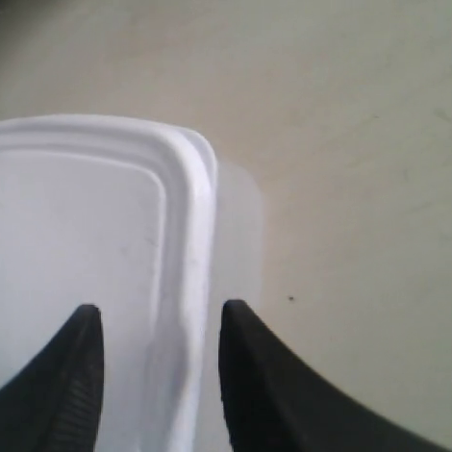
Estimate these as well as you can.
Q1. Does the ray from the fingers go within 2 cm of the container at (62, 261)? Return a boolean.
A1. false

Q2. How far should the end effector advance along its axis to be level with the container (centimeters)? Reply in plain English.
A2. 6.2 cm forward.

